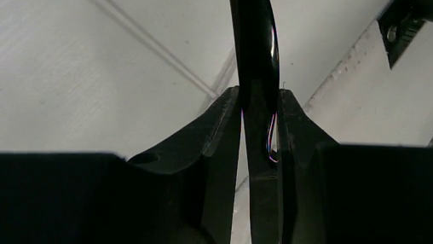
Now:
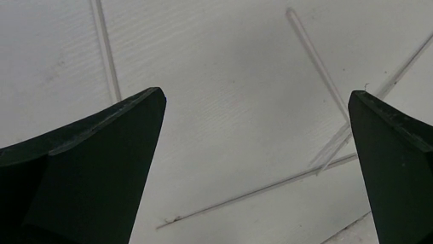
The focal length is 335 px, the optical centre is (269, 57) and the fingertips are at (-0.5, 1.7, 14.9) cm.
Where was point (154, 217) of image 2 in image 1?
out of view
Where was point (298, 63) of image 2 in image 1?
[126, 51]
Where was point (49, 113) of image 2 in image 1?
out of view
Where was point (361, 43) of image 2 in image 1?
[199, 5]
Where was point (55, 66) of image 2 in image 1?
out of view
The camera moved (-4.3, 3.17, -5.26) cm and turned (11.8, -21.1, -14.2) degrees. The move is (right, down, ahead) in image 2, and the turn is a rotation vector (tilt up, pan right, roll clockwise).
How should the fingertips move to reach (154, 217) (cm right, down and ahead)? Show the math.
In image 1: out of view, so can't triangulate
Estimated depth ≈ 33.3 cm
Right of the camera ≈ -11.6 cm
Down from the camera ≈ 16.0 cm
From the fingertips = (right, down, depth) − fingertips = (-11.6, 16.0, 33.3) − (-0.5, 1.7, 14.9) = (-11.1, 14.3, 18.4) cm
Is that point where the fingertips would close? no
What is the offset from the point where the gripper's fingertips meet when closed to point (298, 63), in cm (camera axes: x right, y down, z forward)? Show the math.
In image 1: (126, 51)
Lens distortion: small
With the camera's turn undone = (126, 51) rotated by (-11.8, 21.1, 14.2) degrees = (253, 100)
Shift in x = 253 − 298 = -45 px
Pixels from centre = 253 − 269 = -16 px
Depth = (focal length × move right − pixels from centre × move ahead) / shift = (335 × (-4.3) − (-16) × (-5.26)) / (-45) = (-1440.5 − 84.16) / (-45) = -1524.66 / (-45) = 33.9 cm
Right of the camera = (x − centre x) × depth / focal length = (298 − 269) × 33.9 / 335 = 2.9 cm
Down from the camera = (y − centre y) × depth / focal length = (63 − 57) × 33.9 / 335 = 0.6 cm
From the fingertips = (right, down, depth) − fingertips = (2.9, 0.6, 33.9) − (-0.5, 1.7, 14.9) = (3.4, -1.1, 19.0) cm
Is that point where the fingertips would close? no
